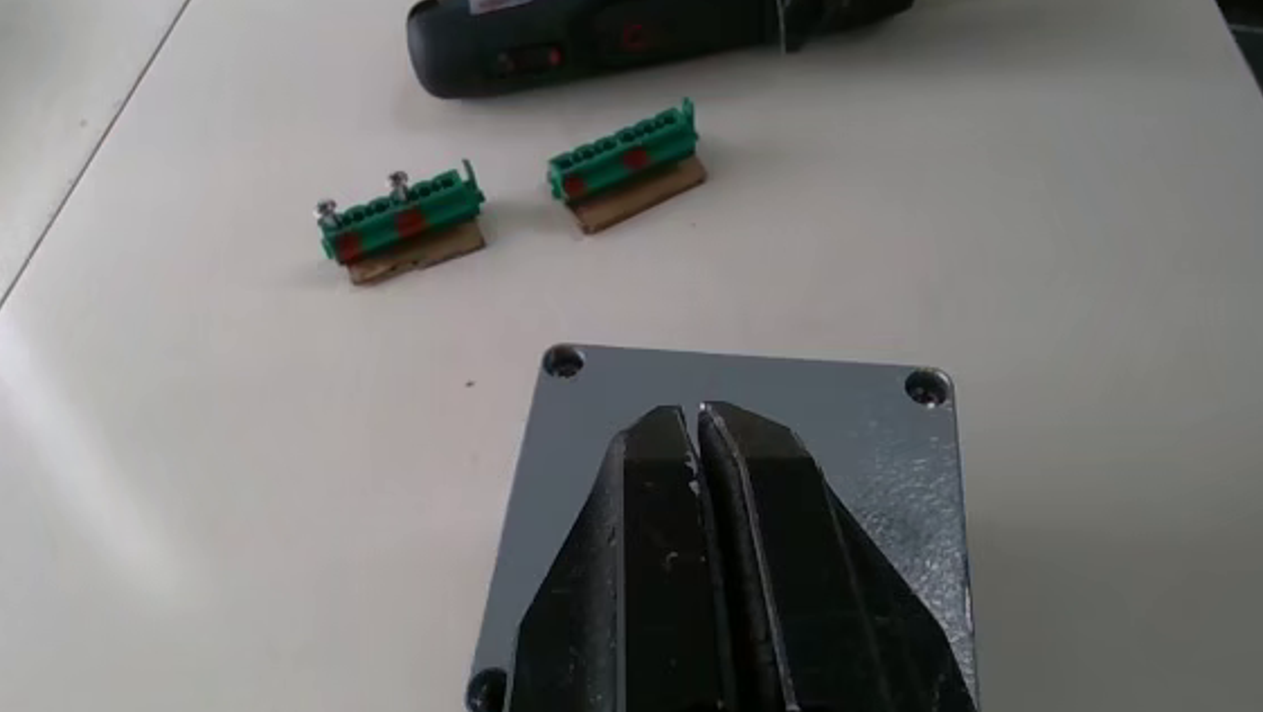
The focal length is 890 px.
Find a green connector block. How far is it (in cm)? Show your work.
Pixel: (663, 140)
Edges: (552, 187), (695, 125)
Apparent span = √((695 - 552)² + (187 - 125)²) = 156 px
True span ≈ 4.7 cm
Depth = focal length × true span / apparent span = 890 × 4.7 / 156 = 26.8 cm
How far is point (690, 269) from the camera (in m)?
0.255
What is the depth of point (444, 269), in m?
0.266
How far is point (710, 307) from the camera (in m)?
0.247
